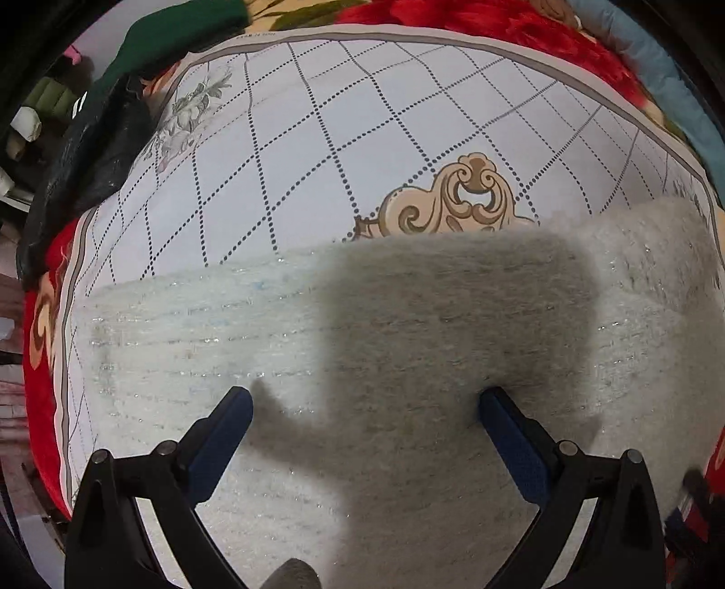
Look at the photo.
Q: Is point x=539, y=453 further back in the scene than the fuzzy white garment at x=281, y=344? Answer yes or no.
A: no
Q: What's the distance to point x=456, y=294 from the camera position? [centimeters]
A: 13 centimeters
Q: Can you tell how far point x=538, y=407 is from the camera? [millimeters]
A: 112 millimeters
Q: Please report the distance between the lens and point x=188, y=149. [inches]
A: 7 inches
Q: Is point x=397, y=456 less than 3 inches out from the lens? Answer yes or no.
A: no
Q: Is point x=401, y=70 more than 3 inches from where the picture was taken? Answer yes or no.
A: yes
